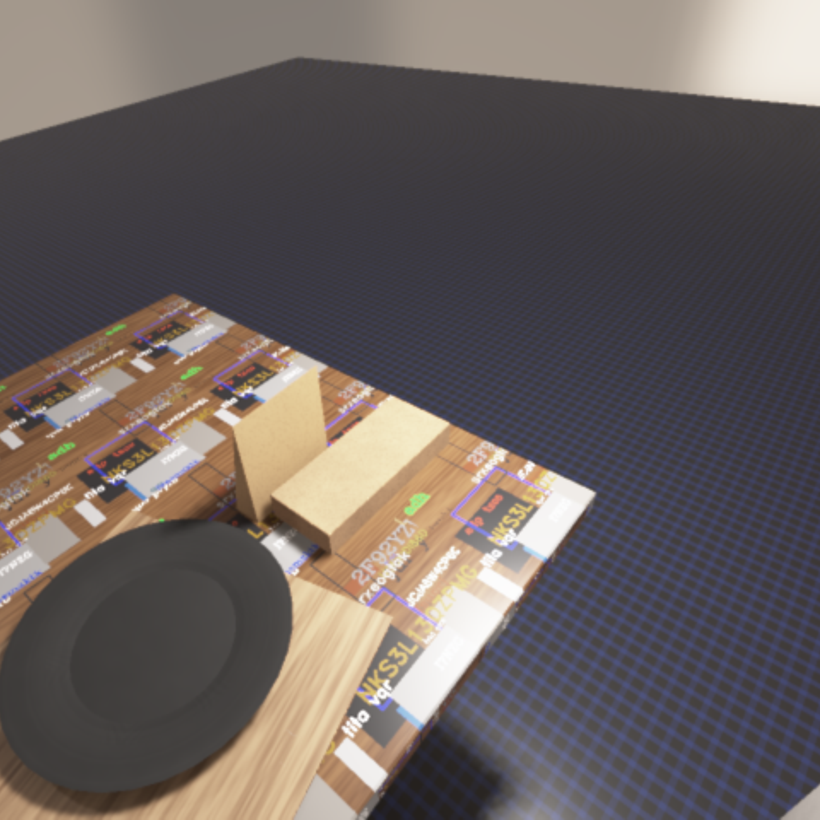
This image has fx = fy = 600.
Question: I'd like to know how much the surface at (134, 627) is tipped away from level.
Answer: 0 deg.

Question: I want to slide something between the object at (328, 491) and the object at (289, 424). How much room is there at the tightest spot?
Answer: 0.2 inches.

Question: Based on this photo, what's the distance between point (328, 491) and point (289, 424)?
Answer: 3.0 inches.

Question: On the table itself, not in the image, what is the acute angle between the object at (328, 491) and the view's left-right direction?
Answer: 53 deg.

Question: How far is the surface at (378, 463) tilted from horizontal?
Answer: 0 deg.

